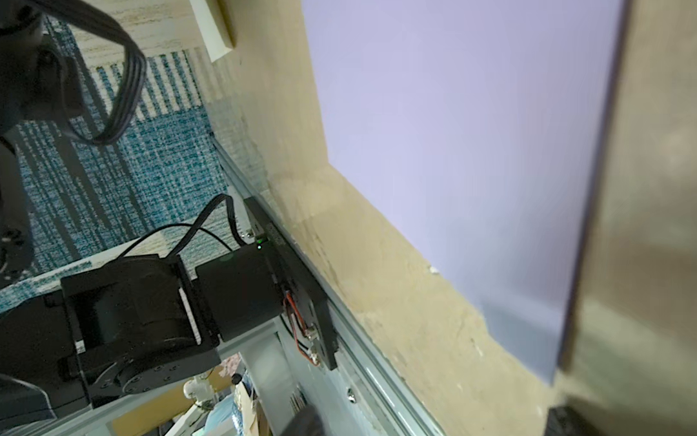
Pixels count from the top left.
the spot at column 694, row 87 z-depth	4cm.
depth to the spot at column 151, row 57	60cm.
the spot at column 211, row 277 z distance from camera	36cm.
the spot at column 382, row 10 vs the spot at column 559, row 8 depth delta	4cm.
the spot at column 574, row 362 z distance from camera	8cm.
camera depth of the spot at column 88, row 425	68cm.
